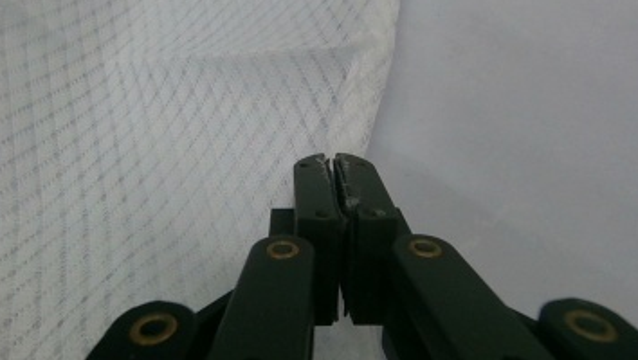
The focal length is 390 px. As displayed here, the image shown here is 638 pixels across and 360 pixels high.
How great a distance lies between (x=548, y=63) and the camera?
0.423 ft

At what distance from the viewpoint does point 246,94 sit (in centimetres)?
14.3

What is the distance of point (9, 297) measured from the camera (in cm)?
11.2

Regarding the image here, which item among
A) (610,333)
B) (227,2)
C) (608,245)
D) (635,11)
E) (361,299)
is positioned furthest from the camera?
(227,2)

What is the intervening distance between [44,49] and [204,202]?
116 millimetres

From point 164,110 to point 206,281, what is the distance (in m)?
0.08

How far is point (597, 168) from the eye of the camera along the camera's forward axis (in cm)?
11.5

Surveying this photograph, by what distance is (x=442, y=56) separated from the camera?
13.5 cm

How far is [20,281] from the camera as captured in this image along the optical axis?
0.382ft

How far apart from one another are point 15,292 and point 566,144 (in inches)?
6.71

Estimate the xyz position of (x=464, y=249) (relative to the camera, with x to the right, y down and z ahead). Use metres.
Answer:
(0.040, 0.019, 0.111)

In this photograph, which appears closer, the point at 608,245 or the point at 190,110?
the point at 608,245

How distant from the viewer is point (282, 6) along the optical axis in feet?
0.53

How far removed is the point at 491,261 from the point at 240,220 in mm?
72

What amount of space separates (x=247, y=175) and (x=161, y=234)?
32mm

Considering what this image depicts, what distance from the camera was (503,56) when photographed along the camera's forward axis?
0.13 m

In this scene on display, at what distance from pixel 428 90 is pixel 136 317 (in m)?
0.11

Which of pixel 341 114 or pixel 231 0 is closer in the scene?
pixel 341 114

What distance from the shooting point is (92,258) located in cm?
12.0

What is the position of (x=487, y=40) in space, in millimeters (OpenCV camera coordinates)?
(58, -48, 135)

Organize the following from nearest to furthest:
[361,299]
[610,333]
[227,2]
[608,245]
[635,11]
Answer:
1. [610,333]
2. [361,299]
3. [608,245]
4. [635,11]
5. [227,2]

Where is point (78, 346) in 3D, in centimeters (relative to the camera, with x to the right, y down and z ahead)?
(-6.3, 4.4, 10.1)
